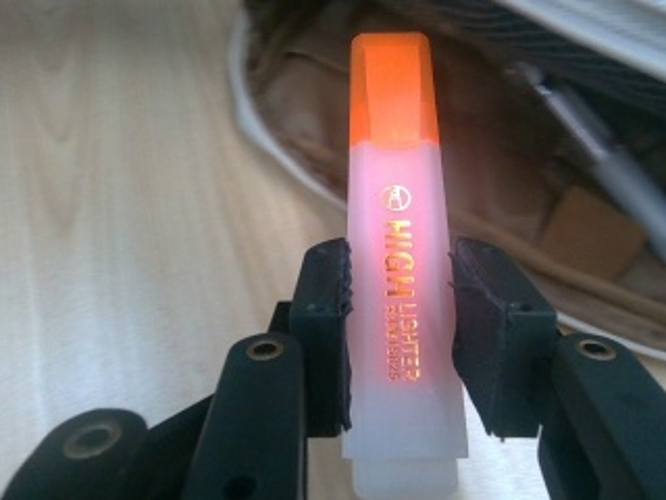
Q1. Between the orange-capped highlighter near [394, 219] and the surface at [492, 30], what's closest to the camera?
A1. The orange-capped highlighter near [394, 219]

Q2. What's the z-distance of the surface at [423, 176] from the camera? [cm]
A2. 10 centimetres

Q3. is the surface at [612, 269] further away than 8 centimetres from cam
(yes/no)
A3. Yes

